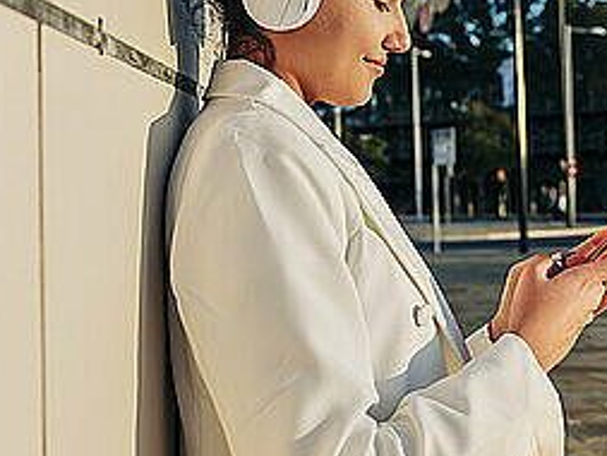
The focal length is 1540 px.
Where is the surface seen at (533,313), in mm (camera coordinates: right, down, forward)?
(285, 105, 1905)

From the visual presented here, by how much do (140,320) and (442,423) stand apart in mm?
352

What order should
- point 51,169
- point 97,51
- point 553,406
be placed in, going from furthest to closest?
point 553,406 → point 97,51 → point 51,169

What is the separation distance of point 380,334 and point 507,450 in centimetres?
20

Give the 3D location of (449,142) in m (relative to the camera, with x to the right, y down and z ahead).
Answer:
(3.06, -1.78, 32.01)

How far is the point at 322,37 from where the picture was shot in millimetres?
2029

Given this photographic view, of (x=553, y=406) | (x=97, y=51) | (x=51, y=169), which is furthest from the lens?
(x=553, y=406)

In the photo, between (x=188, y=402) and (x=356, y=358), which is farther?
(x=188, y=402)

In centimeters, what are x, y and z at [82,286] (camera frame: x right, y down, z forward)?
(-19, 5, 137)

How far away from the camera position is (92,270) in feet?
4.64

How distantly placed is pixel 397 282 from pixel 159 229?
285mm

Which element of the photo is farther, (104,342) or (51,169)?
(104,342)

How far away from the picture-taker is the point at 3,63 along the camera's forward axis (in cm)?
109

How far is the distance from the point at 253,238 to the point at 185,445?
1.33 feet

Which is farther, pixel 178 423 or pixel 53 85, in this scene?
pixel 178 423

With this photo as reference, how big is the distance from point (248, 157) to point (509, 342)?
1.24 ft

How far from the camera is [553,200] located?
73.6 metres

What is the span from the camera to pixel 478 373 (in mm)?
1672

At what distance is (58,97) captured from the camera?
4.20 feet

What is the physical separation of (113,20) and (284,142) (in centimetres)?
24

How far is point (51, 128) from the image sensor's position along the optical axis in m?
1.25

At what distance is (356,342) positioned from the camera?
1541mm

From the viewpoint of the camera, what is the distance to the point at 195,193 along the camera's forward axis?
5.37 ft
